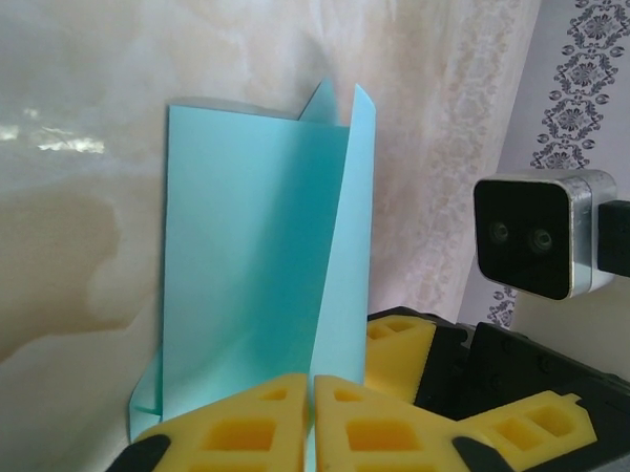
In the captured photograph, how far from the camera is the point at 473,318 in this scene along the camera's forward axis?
0.649m

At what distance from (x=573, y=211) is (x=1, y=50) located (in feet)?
0.437

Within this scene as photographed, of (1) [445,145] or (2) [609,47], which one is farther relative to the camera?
(2) [609,47]

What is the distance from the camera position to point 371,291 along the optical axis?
20.6cm

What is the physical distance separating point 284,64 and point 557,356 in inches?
4.58

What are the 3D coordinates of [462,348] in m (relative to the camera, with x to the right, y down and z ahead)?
(0.058, 0.044, 0.162)

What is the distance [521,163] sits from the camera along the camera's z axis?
60.2 centimetres

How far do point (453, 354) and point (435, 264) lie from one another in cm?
18.7

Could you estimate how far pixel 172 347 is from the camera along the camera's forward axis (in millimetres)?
90

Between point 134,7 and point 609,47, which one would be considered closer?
point 134,7

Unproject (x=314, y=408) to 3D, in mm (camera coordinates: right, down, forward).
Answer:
(0, 34, 80)

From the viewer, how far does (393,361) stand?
147 millimetres

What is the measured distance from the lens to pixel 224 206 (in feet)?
0.306

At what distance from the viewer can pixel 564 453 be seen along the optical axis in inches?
3.21

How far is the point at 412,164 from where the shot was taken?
0.213 metres

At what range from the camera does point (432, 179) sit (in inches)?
10.24

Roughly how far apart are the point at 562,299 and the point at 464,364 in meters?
0.049

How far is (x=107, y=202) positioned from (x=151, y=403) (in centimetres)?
4.7

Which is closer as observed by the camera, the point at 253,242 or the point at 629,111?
the point at 253,242

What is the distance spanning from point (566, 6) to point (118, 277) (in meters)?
0.683

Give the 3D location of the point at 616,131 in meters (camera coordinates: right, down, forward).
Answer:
(0.399, -0.138, 0.549)

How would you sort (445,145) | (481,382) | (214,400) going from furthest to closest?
(445,145) → (481,382) → (214,400)

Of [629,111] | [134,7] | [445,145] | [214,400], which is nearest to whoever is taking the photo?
[134,7]
